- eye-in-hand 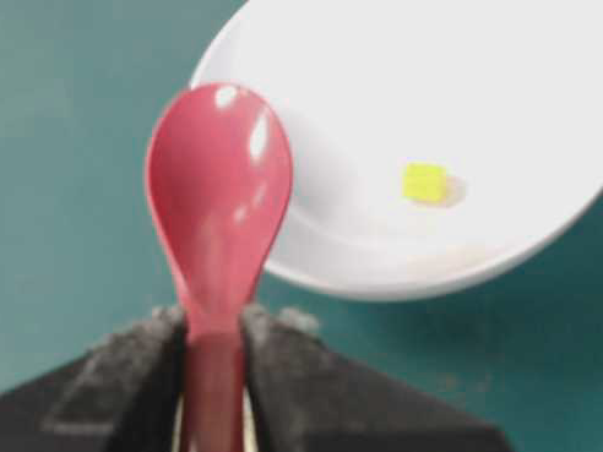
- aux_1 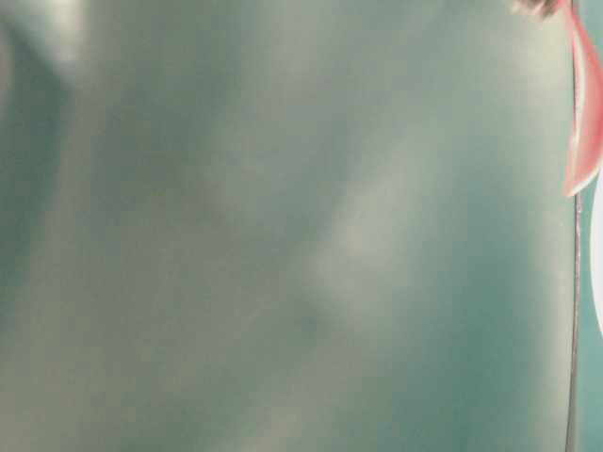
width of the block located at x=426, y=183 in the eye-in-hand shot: 0.7 inches.
